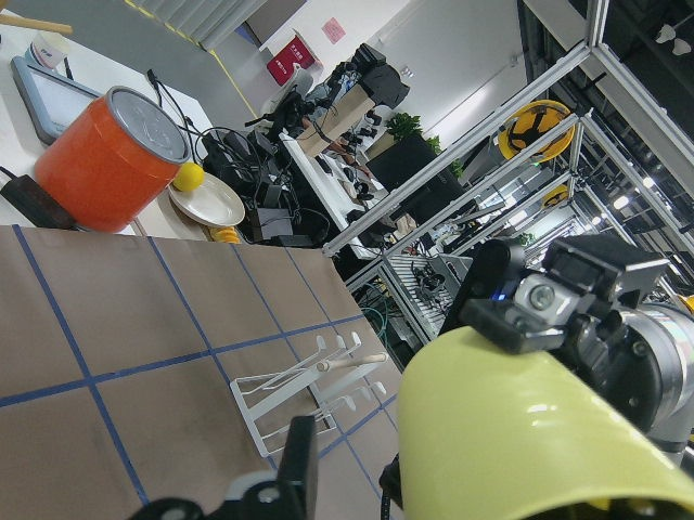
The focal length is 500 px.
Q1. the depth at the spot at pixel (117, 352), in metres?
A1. Estimated at 0.681 metres.

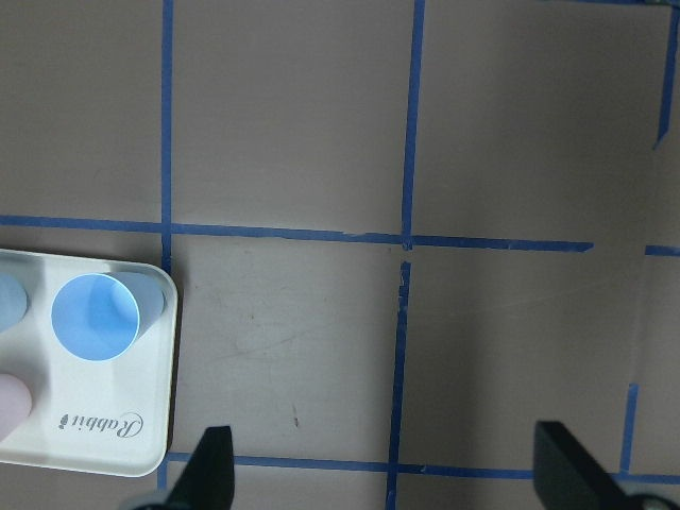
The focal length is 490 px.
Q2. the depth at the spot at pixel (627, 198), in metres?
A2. Estimated at 0.486 metres.

